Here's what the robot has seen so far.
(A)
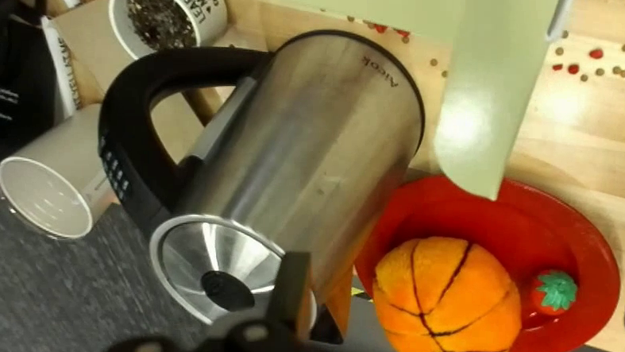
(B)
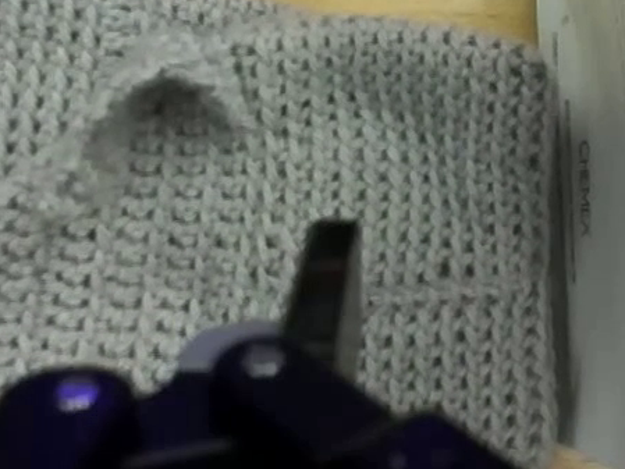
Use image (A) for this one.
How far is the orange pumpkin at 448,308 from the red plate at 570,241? about 0.127 m
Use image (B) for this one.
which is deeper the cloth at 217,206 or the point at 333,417 the cloth at 217,206
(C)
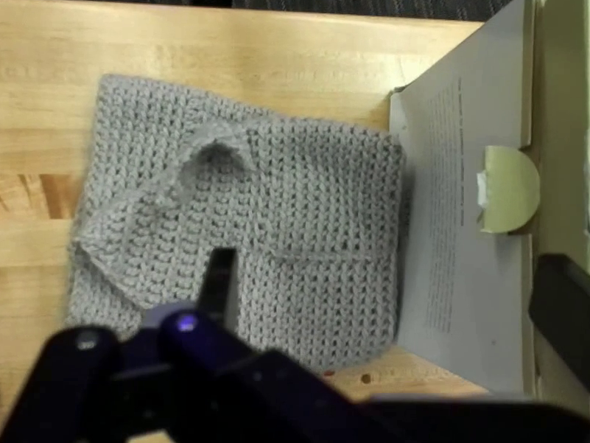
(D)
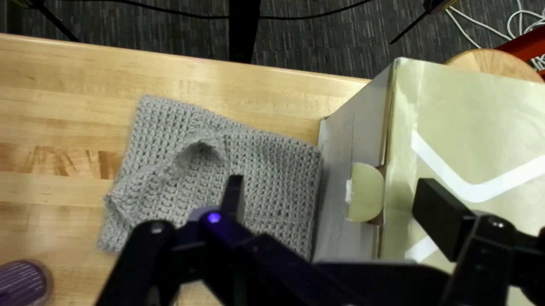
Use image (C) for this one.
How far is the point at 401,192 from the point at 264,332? about 0.111 m
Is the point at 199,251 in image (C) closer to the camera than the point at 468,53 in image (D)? yep
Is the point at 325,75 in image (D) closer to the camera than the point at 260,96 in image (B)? nope
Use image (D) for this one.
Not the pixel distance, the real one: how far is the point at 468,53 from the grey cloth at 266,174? about 0.682 m
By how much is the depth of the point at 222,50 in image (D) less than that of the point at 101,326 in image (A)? 1.772 m
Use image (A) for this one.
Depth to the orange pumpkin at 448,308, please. about 0.506 m
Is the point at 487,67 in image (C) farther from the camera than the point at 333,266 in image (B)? yep
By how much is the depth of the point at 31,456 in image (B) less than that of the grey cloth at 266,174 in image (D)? 0.182 m
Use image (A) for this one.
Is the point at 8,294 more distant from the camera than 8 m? nope
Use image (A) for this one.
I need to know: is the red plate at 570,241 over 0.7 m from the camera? nope
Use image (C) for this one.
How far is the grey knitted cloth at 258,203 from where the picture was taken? about 0.307 m
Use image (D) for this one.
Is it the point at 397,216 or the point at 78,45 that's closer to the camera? the point at 397,216
